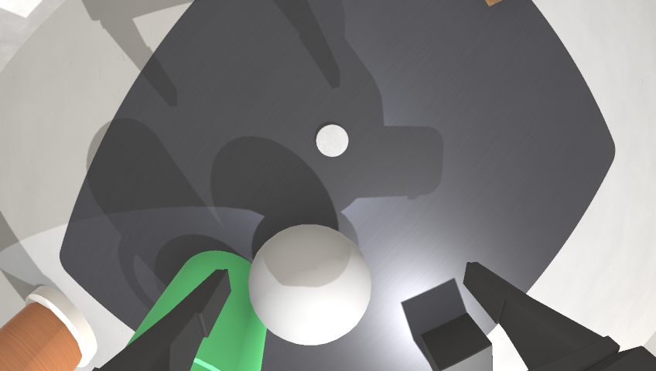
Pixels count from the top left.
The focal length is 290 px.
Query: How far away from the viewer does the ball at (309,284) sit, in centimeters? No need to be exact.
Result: 12 cm.
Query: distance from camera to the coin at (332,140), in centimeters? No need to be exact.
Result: 17 cm.
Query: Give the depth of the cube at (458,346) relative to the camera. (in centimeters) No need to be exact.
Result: 18 cm.
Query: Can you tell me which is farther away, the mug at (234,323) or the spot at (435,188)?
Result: The spot at (435,188).
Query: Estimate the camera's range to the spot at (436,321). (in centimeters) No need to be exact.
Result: 21 cm.
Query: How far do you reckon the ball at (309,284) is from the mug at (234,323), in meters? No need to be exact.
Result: 0.04 m.
